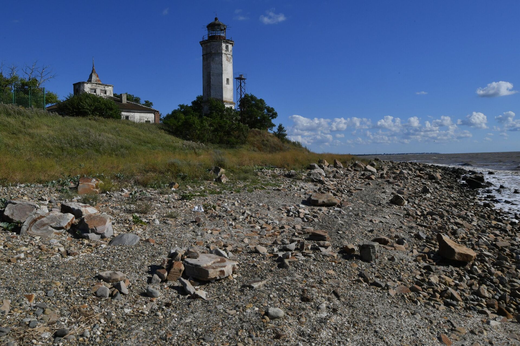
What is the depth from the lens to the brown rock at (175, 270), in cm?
428.5
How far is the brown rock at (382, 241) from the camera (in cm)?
614.1
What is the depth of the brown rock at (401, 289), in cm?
449.6
